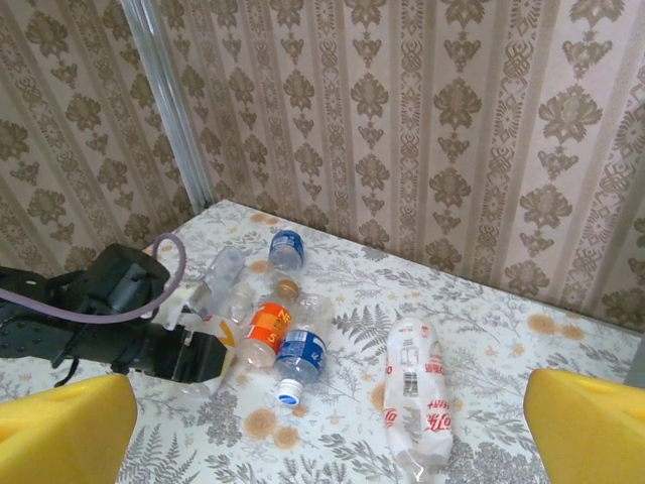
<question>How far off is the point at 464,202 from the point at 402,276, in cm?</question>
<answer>17.1 centimeters.</answer>
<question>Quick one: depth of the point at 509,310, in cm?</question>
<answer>62.2 centimeters.</answer>
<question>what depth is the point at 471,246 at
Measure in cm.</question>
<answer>67.3 centimeters.</answer>
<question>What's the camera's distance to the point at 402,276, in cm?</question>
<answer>71.1 centimeters.</answer>
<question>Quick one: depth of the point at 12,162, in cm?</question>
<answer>68.4 centimeters.</answer>
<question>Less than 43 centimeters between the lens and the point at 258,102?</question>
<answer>No.</answer>
